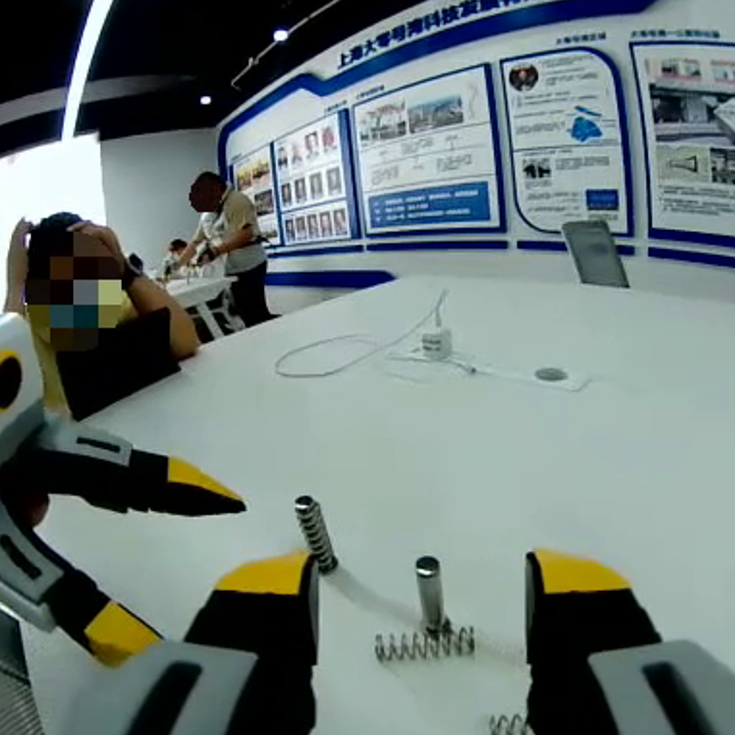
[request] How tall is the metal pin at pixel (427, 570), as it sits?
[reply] I'd say 57 millimetres.
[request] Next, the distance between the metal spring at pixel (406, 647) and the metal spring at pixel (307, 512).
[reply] Somewhere around 95 millimetres.
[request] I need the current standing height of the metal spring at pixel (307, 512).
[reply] Its top is 56 millimetres up.
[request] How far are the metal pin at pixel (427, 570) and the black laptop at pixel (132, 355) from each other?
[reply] Straight line: 640 millimetres.
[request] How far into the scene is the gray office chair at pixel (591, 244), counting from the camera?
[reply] Around 1283 millimetres.
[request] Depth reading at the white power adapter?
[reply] The camera is 560 millimetres from the white power adapter.
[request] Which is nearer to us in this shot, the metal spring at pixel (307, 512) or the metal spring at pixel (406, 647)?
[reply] The closer one is the metal spring at pixel (406, 647).
